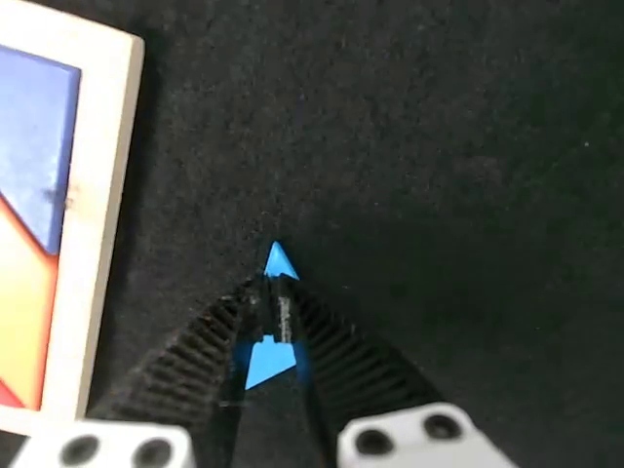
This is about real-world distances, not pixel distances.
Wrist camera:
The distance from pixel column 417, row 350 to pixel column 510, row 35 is 9.0 cm.
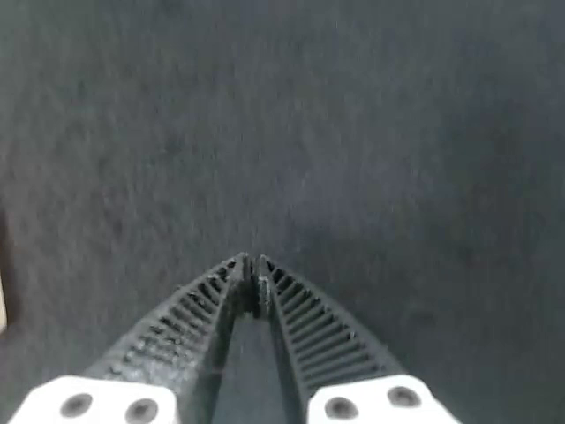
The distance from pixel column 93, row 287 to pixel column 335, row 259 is 8.9 cm.
